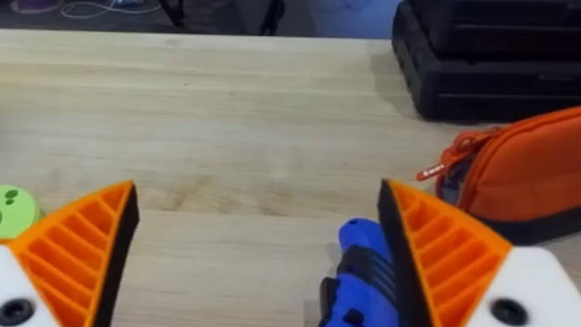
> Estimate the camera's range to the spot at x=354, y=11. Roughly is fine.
150 cm
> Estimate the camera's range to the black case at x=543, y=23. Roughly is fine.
46 cm
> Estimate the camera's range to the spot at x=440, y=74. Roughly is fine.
47 cm
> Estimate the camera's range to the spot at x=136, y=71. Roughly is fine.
56 cm
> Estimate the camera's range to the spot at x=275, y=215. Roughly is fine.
40 cm
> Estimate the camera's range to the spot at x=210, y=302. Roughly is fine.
33 cm
